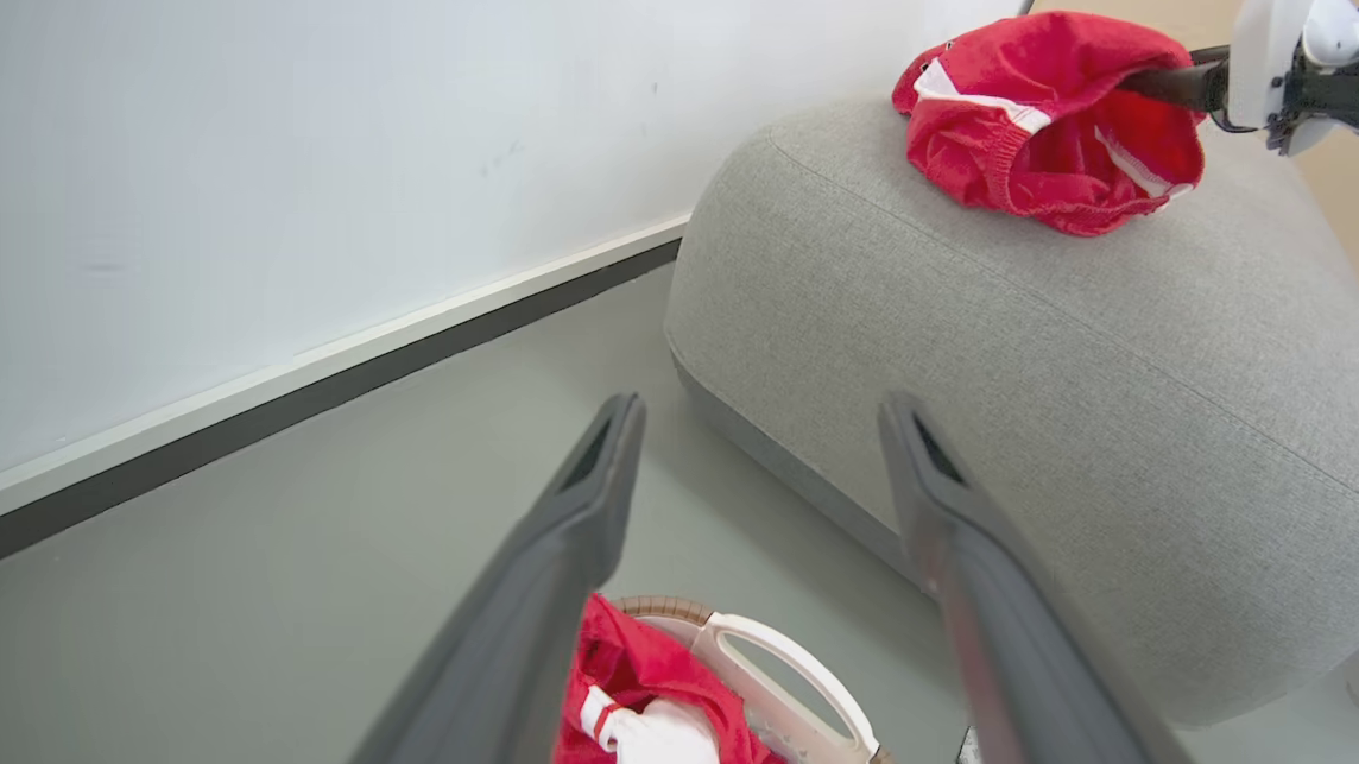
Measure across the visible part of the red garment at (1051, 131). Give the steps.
Physical span ≈ 14.7 cm
Edge pixels: (1028, 16), (1072, 234)
Span in pixels = √((1072 - 1028)² + (234 - 16)²) = 222 px
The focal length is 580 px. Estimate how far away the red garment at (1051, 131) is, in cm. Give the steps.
Depth = focal length × physical span / span in pixels = 580 × 14.7 / 222 = 38.4 cm
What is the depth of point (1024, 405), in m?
0.368
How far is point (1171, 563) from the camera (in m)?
0.348
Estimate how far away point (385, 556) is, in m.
0.455
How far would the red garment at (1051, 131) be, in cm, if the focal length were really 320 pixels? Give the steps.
Depth = focal length × physical span / span in pixels = 320 × 14.7 / 222 = 21.2 cm
